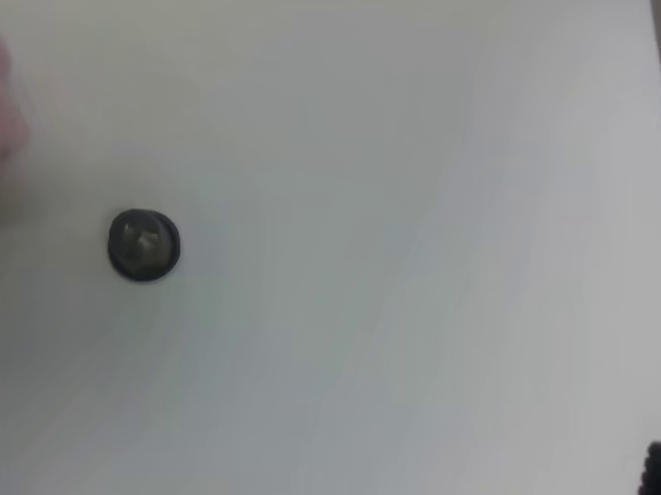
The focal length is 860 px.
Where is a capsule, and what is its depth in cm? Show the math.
Pixel: (141, 244)
Edges: (143, 209), (143, 281)
Apparent size = 281 - 209 = 72 px
True size ~ 3.5 cm
Distance from the camera = focal length * true size / apparent size = 860 * 3.5 / 72 = 41.8 cm
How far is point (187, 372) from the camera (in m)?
0.409
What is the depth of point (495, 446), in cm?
40.5
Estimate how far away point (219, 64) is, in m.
0.453
